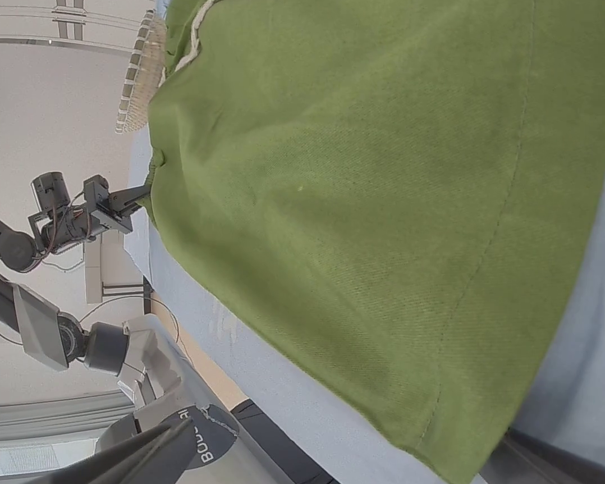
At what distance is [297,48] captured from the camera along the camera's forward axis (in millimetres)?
143

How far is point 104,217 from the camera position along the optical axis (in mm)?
390

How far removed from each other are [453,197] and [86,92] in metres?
3.773

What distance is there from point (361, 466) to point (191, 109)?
0.258 meters

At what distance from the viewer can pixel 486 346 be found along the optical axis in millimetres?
65

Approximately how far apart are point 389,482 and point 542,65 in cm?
15.1

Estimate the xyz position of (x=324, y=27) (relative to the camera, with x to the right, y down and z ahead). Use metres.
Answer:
(0.010, -0.108, 0.131)

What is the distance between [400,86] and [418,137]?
2.2cm

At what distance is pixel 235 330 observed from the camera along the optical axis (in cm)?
19.4

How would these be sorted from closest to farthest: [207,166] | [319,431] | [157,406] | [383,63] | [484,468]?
1. [484,468]
2. [383,63]
3. [319,431]
4. [207,166]
5. [157,406]

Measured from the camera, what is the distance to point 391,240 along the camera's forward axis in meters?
0.091

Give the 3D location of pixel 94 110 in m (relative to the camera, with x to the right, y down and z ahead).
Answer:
(-2.243, -1.459, 2.678)

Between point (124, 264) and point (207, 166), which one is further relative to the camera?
point (124, 264)

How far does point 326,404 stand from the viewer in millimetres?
118

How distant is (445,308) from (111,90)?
379.4cm

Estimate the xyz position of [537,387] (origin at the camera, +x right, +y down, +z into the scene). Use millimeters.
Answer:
(60, 35, 54)

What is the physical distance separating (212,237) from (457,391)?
0.587 feet

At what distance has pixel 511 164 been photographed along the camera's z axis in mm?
65

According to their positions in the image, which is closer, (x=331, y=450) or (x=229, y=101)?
(x=331, y=450)

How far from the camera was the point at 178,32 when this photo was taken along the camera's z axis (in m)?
0.343

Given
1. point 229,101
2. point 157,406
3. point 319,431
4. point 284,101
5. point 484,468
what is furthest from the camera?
point 157,406

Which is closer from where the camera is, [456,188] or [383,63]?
[456,188]

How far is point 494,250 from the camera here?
0.068 metres
